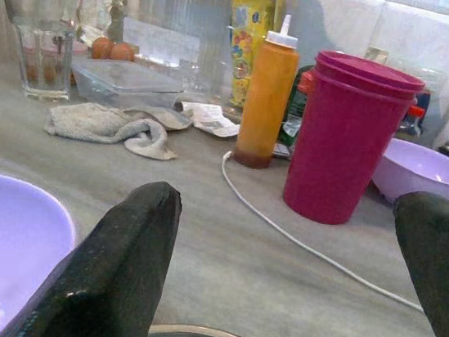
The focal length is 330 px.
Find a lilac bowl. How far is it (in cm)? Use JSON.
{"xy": [33, 227], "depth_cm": 18.5}
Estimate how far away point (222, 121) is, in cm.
52.8
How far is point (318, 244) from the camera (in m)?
0.317
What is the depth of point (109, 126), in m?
0.391
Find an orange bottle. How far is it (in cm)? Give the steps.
Pixel: (276, 58)
Endpoints: (250, 166), (288, 15)
Size in the image = √((288 - 250)² + (166 - 15)²) = 156 px
True size ≈ 18.1 cm
Distance = focal length × true size / size in the image = 330 × 18.1 / 156 = 38.3 cm
